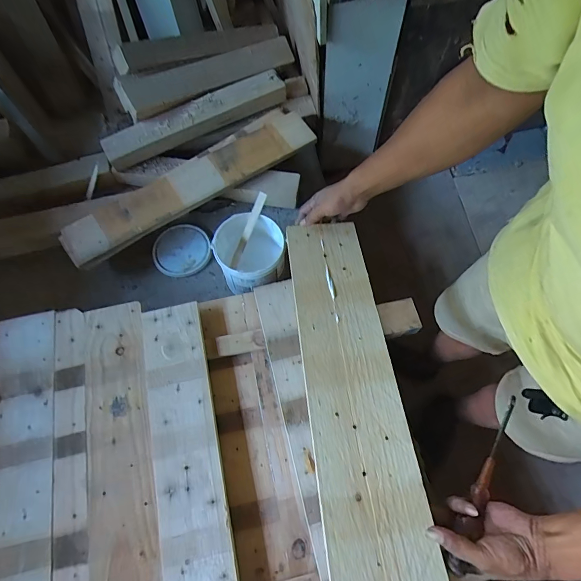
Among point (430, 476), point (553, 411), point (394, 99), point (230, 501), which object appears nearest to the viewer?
point (553, 411)

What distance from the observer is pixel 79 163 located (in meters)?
1.203

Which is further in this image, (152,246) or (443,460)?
(152,246)

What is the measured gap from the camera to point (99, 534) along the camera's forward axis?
2.356ft

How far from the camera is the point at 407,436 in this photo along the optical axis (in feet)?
1.621

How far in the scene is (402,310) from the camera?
1002 mm

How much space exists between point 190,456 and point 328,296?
455 mm

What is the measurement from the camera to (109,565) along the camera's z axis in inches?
27.48

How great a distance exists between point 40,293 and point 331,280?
0.999 meters

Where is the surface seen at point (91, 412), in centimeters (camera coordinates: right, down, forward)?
(-43.9, 26.9, 80.9)

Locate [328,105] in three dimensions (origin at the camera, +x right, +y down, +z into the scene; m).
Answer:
(0.135, -0.654, 1.295)

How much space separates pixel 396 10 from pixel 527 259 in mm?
935

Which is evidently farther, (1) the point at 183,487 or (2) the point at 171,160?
(2) the point at 171,160

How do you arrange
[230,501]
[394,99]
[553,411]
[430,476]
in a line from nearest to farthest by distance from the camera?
[553,411]
[230,501]
[430,476]
[394,99]

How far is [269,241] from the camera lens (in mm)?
1068

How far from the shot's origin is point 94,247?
1.054 metres

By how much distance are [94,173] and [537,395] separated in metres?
1.319

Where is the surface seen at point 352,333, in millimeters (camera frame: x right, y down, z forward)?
(99, 68, 580)

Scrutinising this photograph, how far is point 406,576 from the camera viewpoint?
0.413 metres

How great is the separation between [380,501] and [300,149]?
41.53 inches

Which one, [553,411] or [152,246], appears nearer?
[553,411]

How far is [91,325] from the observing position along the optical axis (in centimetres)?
88.4

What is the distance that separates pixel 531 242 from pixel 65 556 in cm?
97.1
